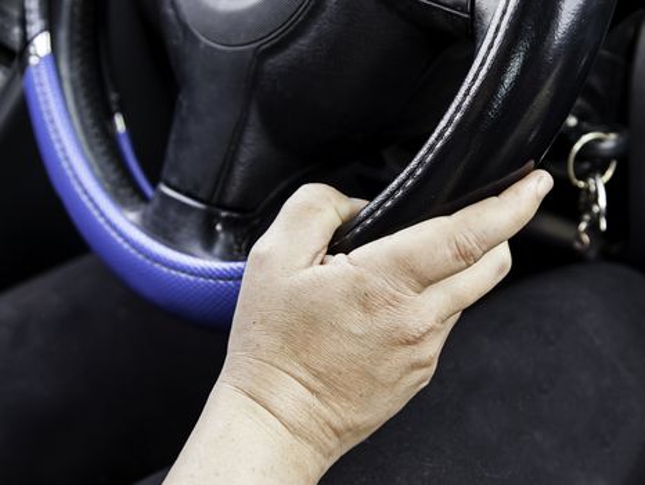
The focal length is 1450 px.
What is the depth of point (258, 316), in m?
0.556
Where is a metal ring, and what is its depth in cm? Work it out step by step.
Location: (582, 147)
Endpoints: (576, 186), (602, 133)
Span in pixels = √((602 − 576)² + (186 − 133)²) = 59 px
Real span ≈ 3.0 cm
Distance = focal length × real span ÷ span in pixels = 1450 × 3.0 ÷ 59 = 73.7 cm
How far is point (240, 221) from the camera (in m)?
0.675
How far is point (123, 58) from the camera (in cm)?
80.1
